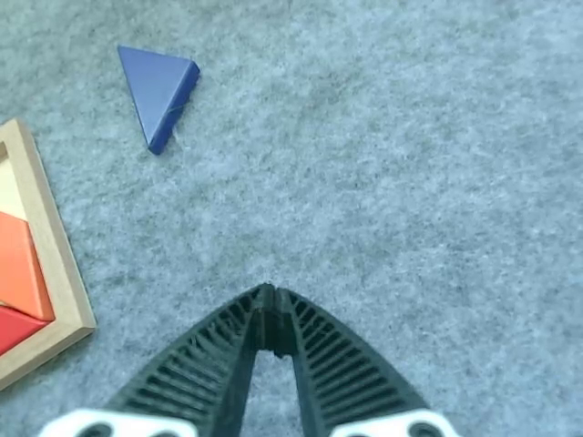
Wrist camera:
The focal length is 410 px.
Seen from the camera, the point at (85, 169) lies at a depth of 20 cm.
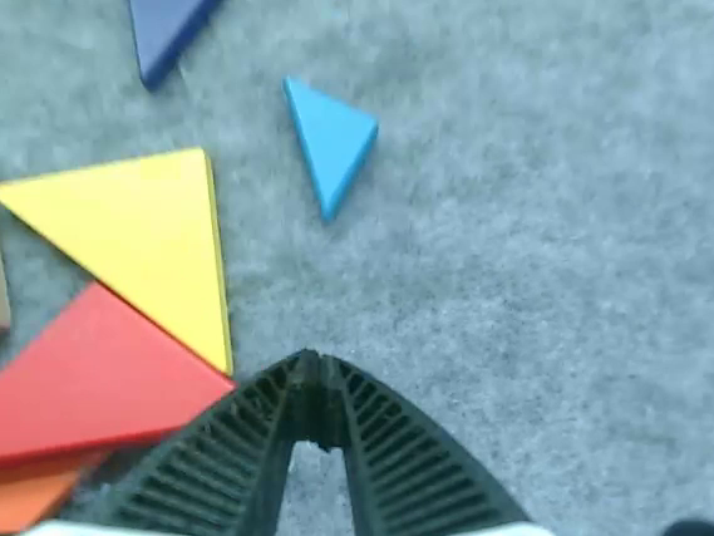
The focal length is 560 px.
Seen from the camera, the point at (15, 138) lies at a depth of 19 cm.
